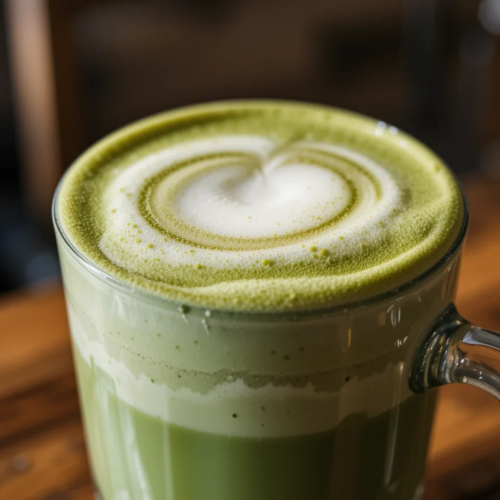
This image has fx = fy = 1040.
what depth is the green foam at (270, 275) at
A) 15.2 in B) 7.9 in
B) 7.9 in
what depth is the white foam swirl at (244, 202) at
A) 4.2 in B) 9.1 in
B) 9.1 in
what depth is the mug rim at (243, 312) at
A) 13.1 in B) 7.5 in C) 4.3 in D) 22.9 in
B) 7.5 in
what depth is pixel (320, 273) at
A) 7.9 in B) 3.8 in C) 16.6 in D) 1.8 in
A) 7.9 in
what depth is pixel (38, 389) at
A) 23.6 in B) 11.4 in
B) 11.4 in
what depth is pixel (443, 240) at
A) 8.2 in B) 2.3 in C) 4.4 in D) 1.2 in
A) 8.2 in
